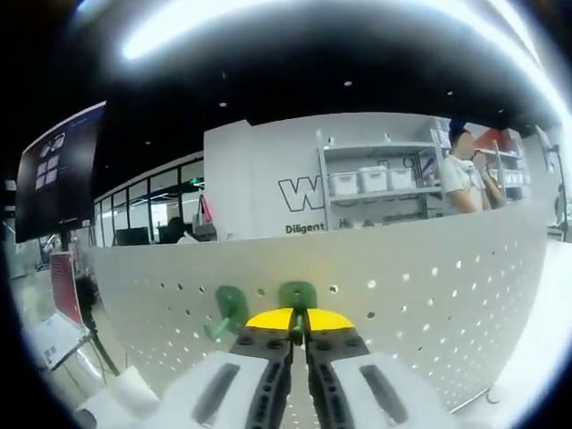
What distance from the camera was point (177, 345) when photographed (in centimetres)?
14.7

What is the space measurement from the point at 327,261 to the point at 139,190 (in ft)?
17.503

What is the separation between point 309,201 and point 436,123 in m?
2.204

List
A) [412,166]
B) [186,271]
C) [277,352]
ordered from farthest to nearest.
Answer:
[412,166] → [186,271] → [277,352]

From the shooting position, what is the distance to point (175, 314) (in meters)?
0.143

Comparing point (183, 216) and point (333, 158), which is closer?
point (333, 158)

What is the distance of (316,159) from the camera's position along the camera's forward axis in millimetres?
2568

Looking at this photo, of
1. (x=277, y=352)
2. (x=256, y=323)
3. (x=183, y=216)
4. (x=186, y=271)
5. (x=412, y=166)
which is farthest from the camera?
(x=183, y=216)

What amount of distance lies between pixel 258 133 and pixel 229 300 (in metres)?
2.913

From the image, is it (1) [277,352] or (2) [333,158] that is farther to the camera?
(2) [333,158]

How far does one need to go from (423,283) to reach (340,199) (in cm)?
190.6

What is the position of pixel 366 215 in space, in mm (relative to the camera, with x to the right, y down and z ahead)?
(1080, 15, 2417)

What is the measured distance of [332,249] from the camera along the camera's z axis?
11.6cm

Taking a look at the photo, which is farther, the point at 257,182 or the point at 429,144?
the point at 257,182

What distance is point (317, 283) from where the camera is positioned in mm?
118

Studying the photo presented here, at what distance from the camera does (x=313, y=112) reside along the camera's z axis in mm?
2598

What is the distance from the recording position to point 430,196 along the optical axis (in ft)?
7.216

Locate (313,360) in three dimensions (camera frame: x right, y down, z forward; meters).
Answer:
(0.010, 0.058, 0.059)

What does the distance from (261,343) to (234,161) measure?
9.117 feet

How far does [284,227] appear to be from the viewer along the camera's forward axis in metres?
2.624

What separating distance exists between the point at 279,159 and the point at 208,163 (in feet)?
3.584

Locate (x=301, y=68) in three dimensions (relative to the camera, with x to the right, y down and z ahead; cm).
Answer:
(14.9, -168.4, 172.6)

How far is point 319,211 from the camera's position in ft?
8.375
